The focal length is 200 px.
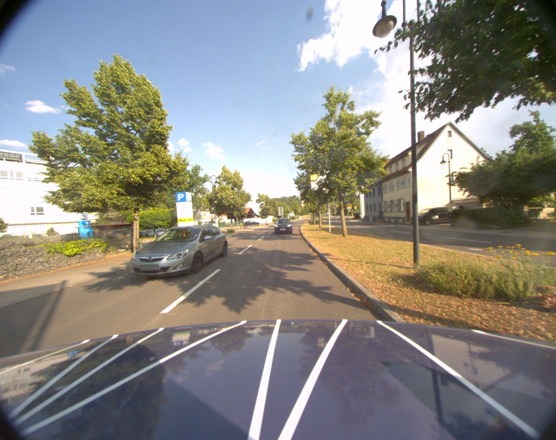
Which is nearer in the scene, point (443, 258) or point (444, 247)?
point (443, 258)

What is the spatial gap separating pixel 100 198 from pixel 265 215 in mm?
38685

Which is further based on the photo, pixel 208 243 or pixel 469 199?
pixel 469 199

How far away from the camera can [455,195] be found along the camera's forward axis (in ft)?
77.3

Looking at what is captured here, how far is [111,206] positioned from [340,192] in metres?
11.8

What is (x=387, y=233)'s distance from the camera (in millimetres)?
16589

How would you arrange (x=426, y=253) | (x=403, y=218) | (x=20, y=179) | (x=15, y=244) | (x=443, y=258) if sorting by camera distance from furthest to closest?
(x=20, y=179)
(x=403, y=218)
(x=15, y=244)
(x=426, y=253)
(x=443, y=258)

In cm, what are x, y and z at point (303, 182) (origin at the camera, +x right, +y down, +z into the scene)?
(309, -500, 2501)

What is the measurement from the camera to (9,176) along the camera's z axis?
135 ft

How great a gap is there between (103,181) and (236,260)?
20.9 ft

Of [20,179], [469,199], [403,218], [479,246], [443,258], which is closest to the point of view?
[443,258]

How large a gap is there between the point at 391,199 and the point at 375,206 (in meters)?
7.41

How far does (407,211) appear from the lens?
2601cm

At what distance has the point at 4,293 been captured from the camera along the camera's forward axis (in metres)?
4.95

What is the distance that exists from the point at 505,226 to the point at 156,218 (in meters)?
29.7

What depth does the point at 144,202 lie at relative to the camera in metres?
9.81

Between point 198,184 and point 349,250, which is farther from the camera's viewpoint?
point 198,184

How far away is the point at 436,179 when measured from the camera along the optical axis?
23796 mm

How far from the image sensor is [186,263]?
5.46m

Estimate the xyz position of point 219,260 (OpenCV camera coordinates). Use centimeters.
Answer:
(-256, 166, 843)

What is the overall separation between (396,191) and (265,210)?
27.9 m

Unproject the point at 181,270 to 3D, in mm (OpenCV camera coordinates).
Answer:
(-2663, 1305, 5331)

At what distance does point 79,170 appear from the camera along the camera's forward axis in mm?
7522
